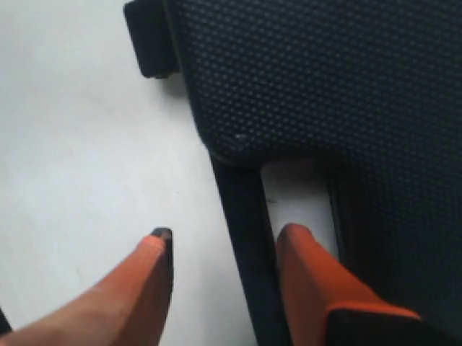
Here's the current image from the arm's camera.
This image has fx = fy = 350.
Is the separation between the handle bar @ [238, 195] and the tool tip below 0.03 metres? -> yes
